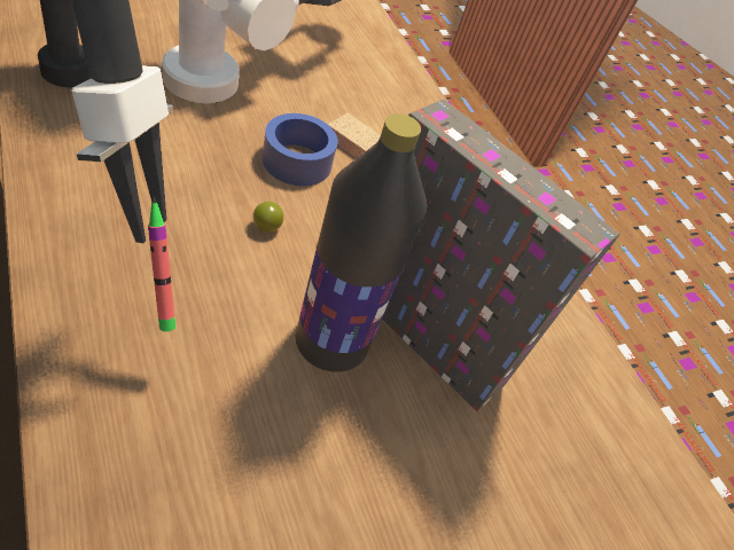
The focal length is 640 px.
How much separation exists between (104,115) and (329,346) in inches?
12.63

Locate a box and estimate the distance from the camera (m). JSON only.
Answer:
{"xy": [486, 256], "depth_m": 0.607}

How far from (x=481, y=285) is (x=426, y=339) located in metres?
0.13

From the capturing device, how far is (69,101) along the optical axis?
0.90 meters

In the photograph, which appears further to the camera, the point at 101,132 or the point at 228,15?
the point at 228,15

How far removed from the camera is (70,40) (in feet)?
2.90

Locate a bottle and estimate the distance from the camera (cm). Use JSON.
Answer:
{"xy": [362, 249], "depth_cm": 56.1}

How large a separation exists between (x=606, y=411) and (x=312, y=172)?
1.612 feet

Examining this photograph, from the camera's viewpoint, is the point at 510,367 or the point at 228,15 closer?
the point at 510,367

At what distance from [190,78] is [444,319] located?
0.54m

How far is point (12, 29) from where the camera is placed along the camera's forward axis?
977mm

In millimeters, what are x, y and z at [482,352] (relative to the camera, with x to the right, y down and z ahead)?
(122, 82, 672)

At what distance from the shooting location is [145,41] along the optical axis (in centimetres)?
103.3

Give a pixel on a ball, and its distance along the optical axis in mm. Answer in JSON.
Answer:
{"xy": [268, 217], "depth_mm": 798}

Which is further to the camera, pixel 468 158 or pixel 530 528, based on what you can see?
pixel 530 528

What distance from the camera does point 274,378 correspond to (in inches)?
27.28

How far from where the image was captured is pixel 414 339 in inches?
29.47

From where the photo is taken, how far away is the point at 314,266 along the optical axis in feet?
2.06

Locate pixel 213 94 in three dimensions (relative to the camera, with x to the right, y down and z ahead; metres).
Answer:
(-0.230, -0.272, 0.956)

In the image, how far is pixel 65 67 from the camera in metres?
0.90
